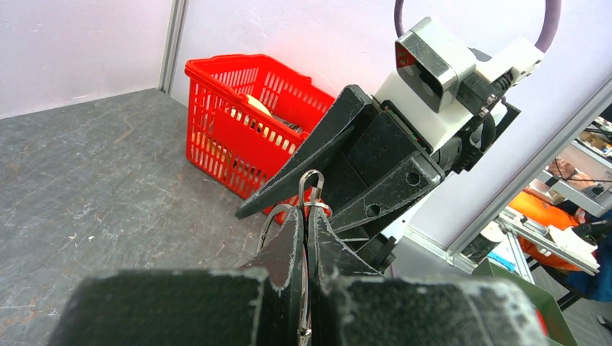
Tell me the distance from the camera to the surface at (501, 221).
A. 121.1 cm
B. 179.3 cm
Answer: A.
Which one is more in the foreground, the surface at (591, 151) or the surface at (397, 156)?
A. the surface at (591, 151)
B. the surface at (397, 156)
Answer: B.
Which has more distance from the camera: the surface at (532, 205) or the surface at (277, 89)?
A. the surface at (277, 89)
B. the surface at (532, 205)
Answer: B.
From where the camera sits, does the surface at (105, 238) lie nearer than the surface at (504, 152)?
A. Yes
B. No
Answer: A.
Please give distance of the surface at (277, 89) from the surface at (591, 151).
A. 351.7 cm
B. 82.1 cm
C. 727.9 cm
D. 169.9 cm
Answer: B.
